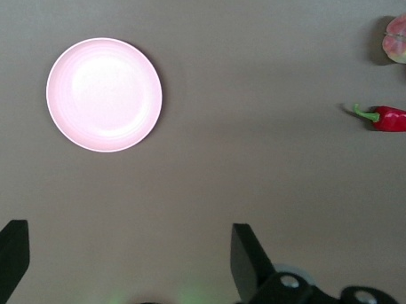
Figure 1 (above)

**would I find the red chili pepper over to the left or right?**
right

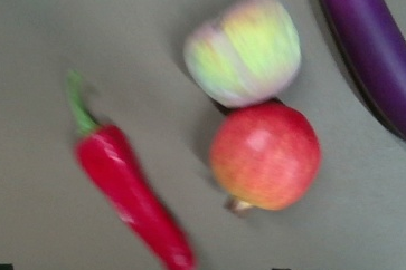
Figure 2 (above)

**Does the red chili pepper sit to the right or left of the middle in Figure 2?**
left

